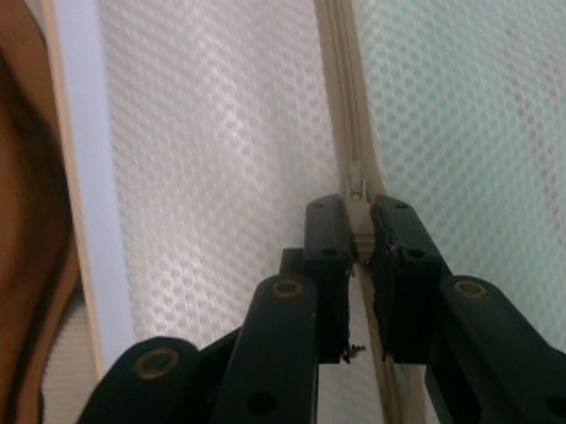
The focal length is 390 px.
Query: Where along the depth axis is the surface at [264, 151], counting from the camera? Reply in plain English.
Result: The z-distance from the camera to the surface at [264, 151] is 135 millimetres.
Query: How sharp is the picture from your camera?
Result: The picture is fairly soft and grainy, with no really crisp detail.
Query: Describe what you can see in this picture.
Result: Two black gripper fingers close in on the slider of a beige zipper that runs between panels of pale, dotted mesh-like material, with a white strip and something brown at the left.
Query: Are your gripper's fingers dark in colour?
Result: Yes, the gripper's fingers are black.
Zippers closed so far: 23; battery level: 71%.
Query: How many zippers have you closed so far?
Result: I have closed 23 zippers so far.
